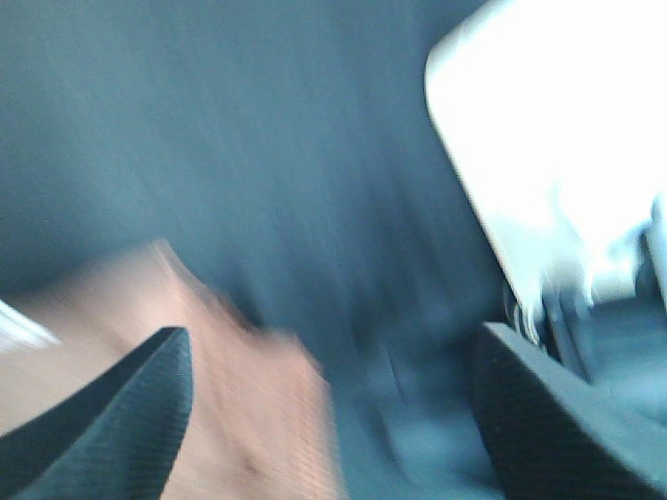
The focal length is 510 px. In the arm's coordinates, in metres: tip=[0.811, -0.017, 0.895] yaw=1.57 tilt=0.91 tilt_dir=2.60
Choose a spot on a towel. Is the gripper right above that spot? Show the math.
Towel: at (255, 391)
Going straight down, the gripper lands at: (133, 397)
Gap right in the image ≈ 0.063 m
Gap up in the image ≈ 0.006 m
Image right, in the arm's axes = (cos(yaw), sin(yaw)) = (cos(1.57), sin(1.57)) = (0.001, 1.000)
Image up, in the arm's axes = (-sin(yaw), cos(yaw)) = (-1.000, 0.001)
Move = gap right × image right + gap up × image up = 0.063 × (0.001, 1.000) + 0.006 × (-1.000, 0.001) = (-0.006, 0.063) m
Target = tip + move = (0.811, -0.017) + (-0.006, 0.063) = (0.805, 0.046) m
Length of the move = √((-0.006)² + 0.063²) = 0.063 m
Lined up (within 0.02 m)? 0.063 ≥ 0.02, so no
